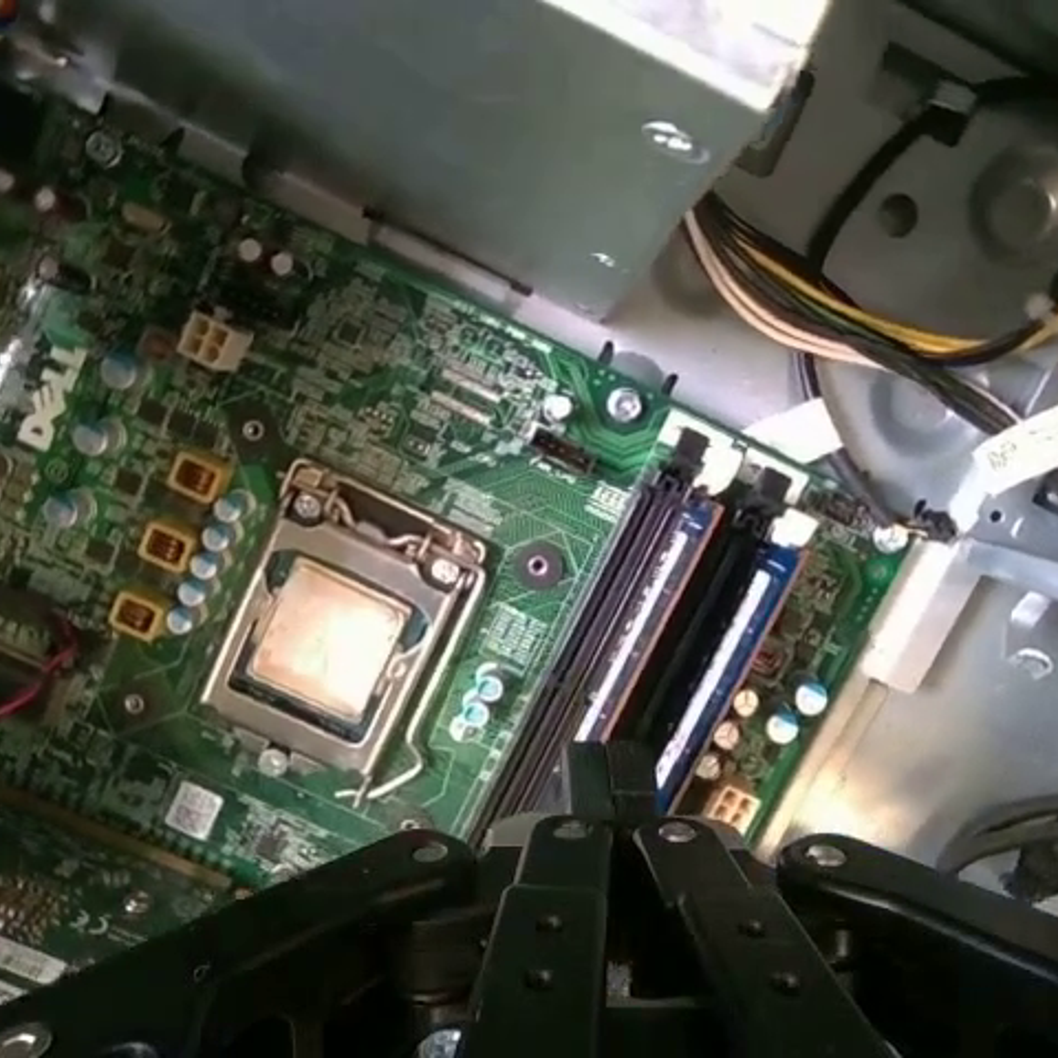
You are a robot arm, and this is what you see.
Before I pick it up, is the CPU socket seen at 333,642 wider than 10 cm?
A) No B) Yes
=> A
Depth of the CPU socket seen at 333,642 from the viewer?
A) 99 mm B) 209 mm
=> B
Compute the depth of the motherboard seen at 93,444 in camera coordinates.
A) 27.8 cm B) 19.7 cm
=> B
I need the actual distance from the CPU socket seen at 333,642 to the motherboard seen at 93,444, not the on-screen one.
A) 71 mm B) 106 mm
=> A
